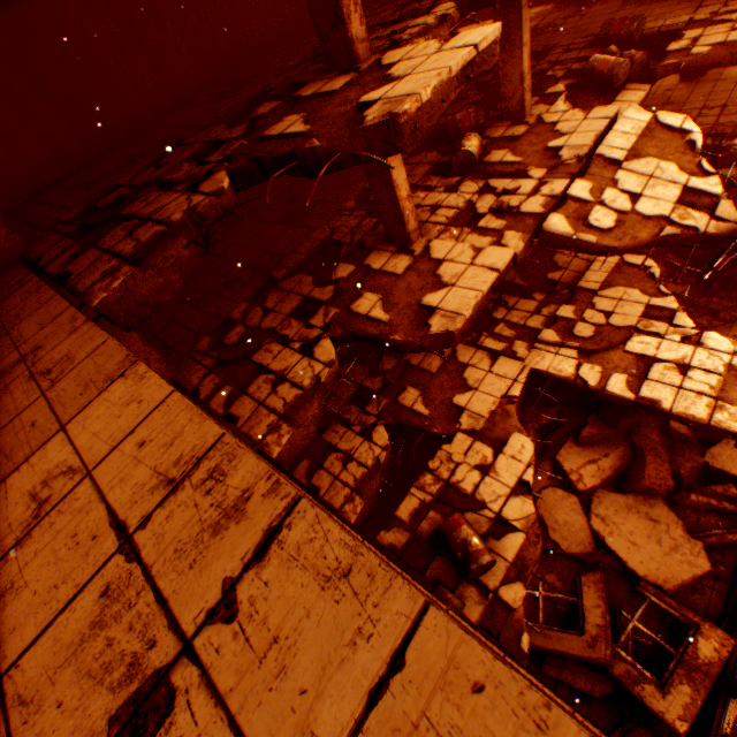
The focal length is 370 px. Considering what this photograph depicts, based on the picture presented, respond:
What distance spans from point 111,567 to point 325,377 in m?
4.60

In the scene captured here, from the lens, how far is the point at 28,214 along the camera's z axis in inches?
289

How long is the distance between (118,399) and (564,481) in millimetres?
9134

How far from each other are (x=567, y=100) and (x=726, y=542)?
35.7 ft

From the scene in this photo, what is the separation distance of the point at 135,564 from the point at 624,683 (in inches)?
352

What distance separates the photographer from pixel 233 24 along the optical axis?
1059 centimetres

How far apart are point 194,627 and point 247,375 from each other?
5884 mm

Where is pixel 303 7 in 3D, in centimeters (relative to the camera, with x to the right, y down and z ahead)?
(-209, -1162, 1186)

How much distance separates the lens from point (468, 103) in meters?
11.0

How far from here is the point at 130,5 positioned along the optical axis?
8898 mm

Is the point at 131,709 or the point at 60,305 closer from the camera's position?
the point at 131,709

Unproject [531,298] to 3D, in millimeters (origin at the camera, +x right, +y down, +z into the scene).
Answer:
(4429, -1894, 10016)

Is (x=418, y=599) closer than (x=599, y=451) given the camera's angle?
Yes

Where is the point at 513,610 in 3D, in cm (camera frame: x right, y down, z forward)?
(230, 386, 587)

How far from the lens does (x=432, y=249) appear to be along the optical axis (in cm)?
706

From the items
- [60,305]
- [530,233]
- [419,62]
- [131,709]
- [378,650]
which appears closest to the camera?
[378,650]

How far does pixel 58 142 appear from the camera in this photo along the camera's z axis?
28.6ft

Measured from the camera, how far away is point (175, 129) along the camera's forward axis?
7.63 m

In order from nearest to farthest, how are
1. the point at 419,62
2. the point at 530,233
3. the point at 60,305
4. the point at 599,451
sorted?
the point at 60,305, the point at 419,62, the point at 530,233, the point at 599,451

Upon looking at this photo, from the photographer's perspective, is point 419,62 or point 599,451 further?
point 599,451

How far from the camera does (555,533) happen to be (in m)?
8.33

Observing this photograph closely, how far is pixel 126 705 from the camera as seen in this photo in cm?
111

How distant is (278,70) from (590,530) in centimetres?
1204
